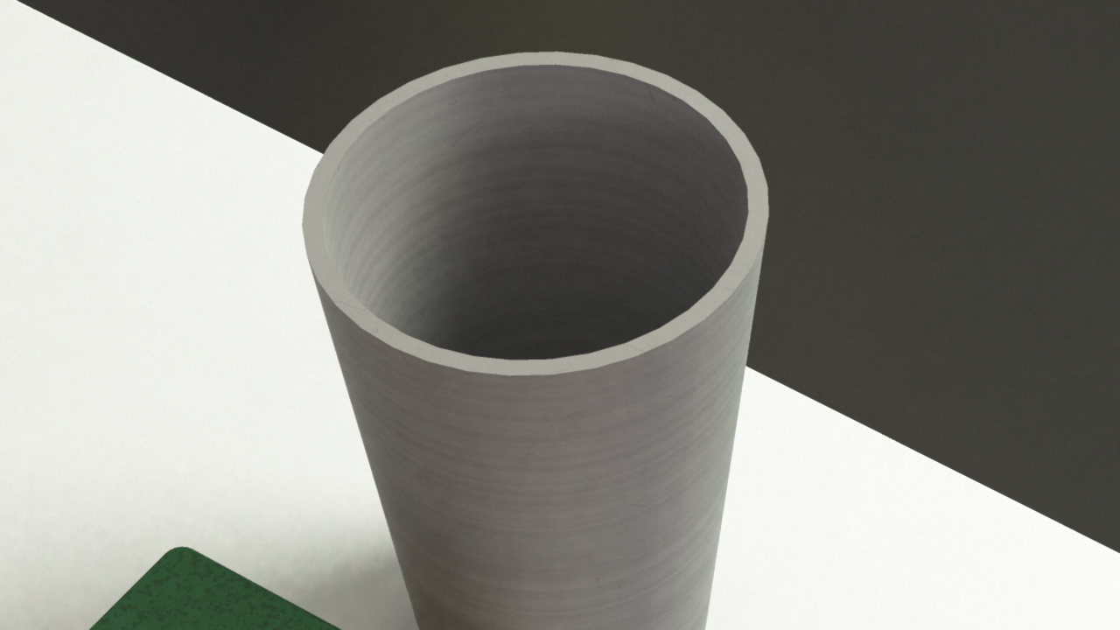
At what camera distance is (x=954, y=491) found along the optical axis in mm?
569

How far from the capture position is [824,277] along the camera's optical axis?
1.467m

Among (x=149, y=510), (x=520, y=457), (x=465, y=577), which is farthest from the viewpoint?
(x=149, y=510)

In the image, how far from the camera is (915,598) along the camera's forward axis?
1.812 feet

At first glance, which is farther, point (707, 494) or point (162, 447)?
point (162, 447)

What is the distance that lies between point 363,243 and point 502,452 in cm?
4.8

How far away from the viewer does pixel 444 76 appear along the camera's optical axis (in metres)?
0.506

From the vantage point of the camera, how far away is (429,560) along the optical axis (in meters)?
0.510

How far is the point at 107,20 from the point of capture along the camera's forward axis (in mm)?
1615

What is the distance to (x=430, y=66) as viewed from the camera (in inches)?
62.18

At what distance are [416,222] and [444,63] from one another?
1070 mm

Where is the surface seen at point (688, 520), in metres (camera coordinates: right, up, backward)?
(0.020, -0.032, -0.505)

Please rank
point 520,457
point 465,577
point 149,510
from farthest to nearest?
point 149,510 > point 465,577 > point 520,457

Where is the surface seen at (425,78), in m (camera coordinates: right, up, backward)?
(-0.021, 0.037, -0.506)

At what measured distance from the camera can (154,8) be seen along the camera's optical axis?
1619 millimetres

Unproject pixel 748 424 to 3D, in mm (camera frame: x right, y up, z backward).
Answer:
(34, -20, -582)

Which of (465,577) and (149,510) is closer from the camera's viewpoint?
(465,577)

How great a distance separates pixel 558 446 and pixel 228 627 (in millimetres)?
72

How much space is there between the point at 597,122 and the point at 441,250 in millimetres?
34

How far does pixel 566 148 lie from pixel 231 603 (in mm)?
89

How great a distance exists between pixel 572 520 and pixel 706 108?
66 mm

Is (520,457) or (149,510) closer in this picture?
(520,457)

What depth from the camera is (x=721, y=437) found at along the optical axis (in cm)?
49.9
